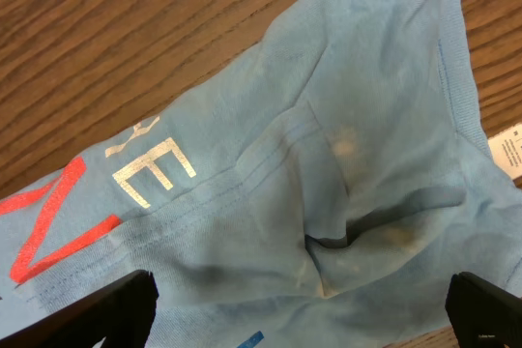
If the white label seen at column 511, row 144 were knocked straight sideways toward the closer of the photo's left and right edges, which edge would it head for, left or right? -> right
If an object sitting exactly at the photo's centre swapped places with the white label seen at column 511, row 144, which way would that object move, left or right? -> right
